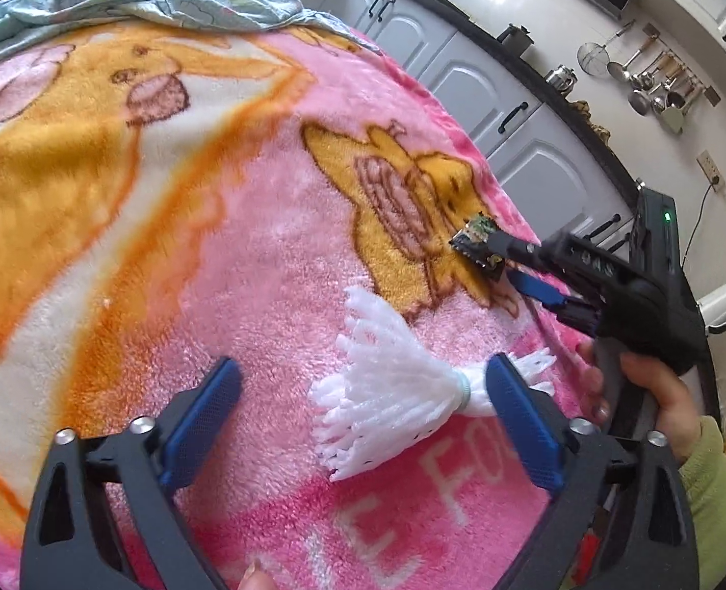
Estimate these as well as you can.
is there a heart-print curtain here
No

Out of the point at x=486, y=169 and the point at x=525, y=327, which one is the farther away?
The point at x=486, y=169

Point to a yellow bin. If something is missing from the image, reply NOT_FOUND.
NOT_FOUND

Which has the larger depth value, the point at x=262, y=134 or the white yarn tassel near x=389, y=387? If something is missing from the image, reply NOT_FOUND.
The point at x=262, y=134

